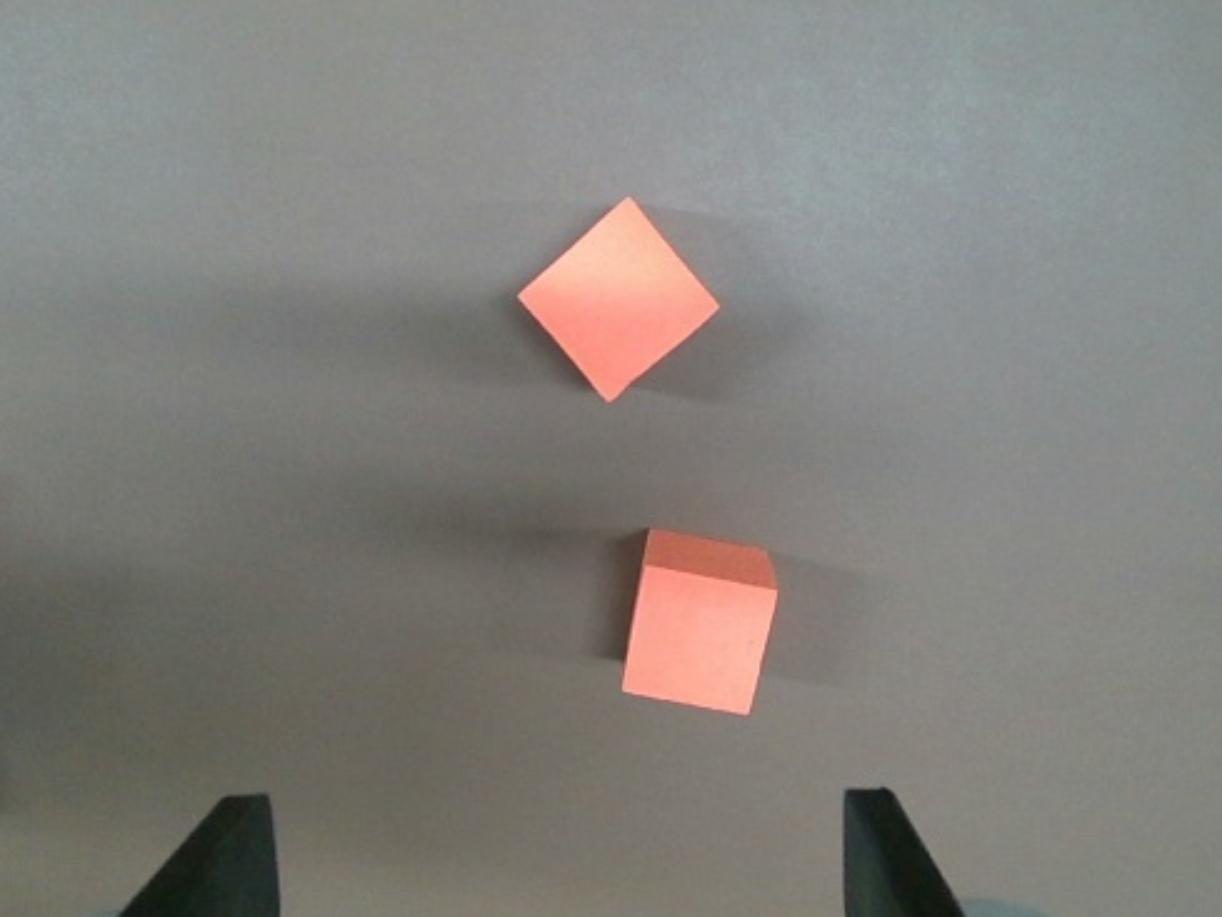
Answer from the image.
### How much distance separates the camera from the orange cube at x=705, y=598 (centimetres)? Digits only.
42.4

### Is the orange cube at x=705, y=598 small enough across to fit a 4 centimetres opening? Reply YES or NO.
NO

